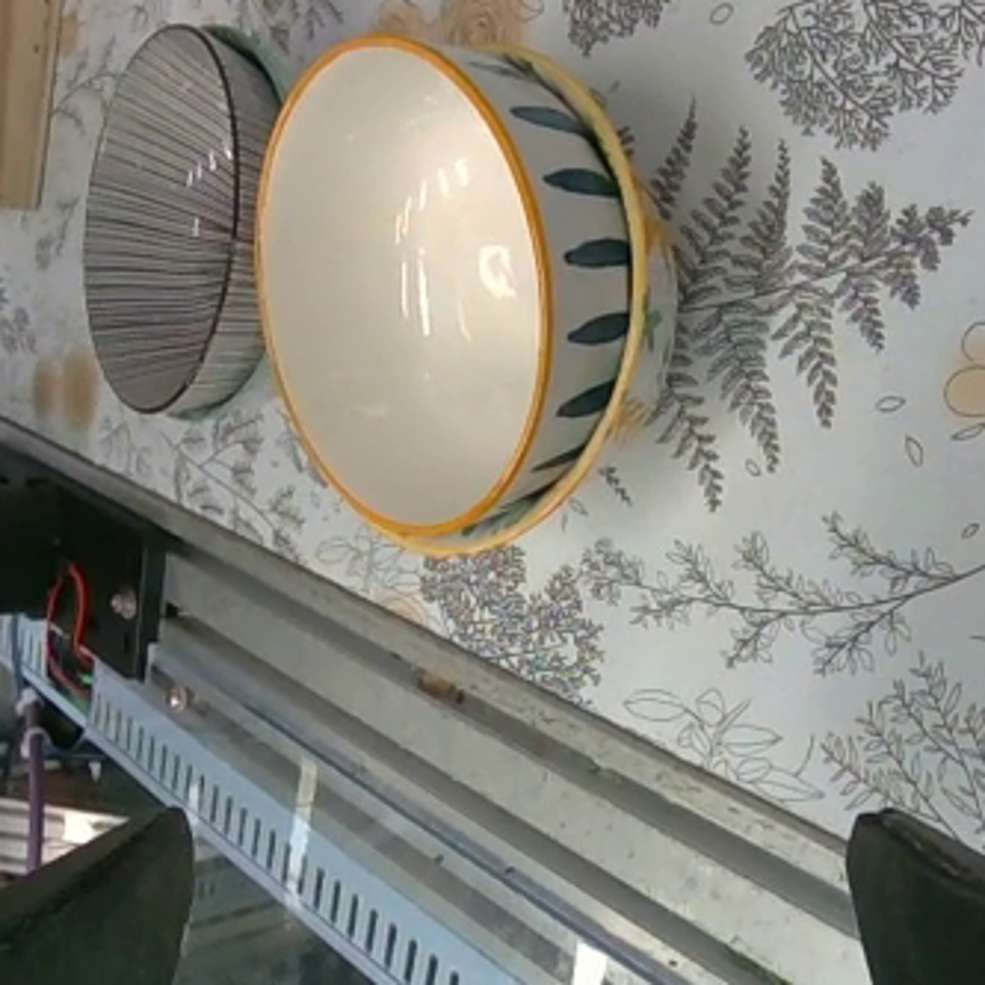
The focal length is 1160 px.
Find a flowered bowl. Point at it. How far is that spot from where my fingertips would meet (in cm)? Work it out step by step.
Where the fingertips would meet: at (519, 777), depth ≈ 14.9 cm
Flowered bowl: at (445, 249), depth ≈ 29.4 cm
Forward = object depth − fingertip depth = 29.4 − 14.9 = 14.5 cm
Right of the fingertips ≈ -2.0 cm
Down from the fingertips ≈ -11.6 cm
Total distance = √(forward² + right² + down²) = √(14.5² + (-2.0)² + (-11.6)²) = 18.7 cm
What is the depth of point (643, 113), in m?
0.303
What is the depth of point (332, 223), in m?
0.297
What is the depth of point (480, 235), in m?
0.284
